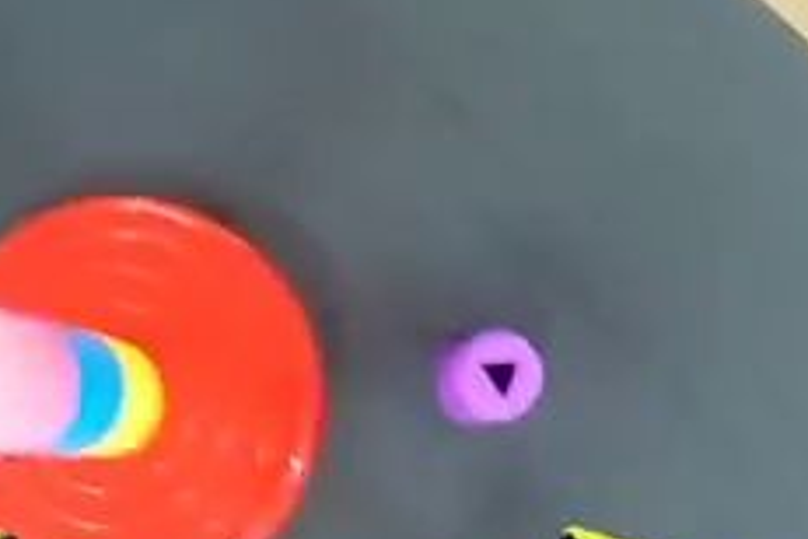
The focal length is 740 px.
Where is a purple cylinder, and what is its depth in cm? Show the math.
Pixel: (487, 376)
Edge pixels: (491, 330), (491, 425)
Size in the image = 425 - 330 = 95 px
Actual size ≈ 3.4 cm
Distance from the camera = focal length * actual size / size in the image = 740 * 3.4 / 95 = 26.5 cm
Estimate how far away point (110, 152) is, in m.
0.329
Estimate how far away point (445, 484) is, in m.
0.299
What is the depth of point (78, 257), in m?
0.296
